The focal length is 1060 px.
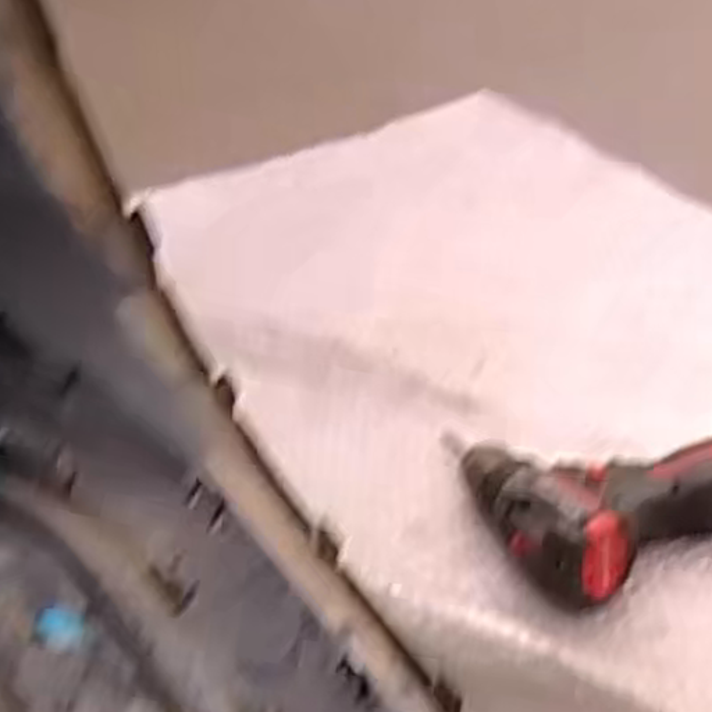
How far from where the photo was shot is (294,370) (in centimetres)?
84.1

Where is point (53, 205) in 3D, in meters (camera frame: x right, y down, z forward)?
(-0.165, -0.081, 0.631)

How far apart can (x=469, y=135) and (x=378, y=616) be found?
680mm

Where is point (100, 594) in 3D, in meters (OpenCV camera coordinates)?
(-0.133, 0.126, 0.570)

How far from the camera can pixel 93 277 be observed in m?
0.647

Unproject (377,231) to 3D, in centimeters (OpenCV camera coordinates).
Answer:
(2.2, -11.4, 101.7)

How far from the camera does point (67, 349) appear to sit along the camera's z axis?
0.620 m

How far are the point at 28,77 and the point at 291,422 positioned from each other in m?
0.291

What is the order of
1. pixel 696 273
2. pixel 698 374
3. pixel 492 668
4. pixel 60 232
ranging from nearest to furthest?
pixel 492 668 → pixel 60 232 → pixel 698 374 → pixel 696 273

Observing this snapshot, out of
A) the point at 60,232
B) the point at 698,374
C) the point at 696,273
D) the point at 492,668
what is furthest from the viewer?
the point at 696,273

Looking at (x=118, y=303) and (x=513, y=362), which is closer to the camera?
(x=118, y=303)

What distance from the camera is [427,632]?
55.9 centimetres

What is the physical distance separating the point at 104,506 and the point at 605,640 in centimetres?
28.9

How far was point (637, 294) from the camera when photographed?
34.49 inches

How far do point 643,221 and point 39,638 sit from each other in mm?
632

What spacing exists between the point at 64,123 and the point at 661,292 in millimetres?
478

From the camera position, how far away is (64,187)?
637mm

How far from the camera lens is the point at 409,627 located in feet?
1.837

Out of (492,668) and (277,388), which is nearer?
(492,668)

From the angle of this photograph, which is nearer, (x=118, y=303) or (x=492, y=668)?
(x=492, y=668)

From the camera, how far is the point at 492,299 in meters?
0.909

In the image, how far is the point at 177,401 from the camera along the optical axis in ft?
2.096

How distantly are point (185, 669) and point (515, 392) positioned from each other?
0.351m
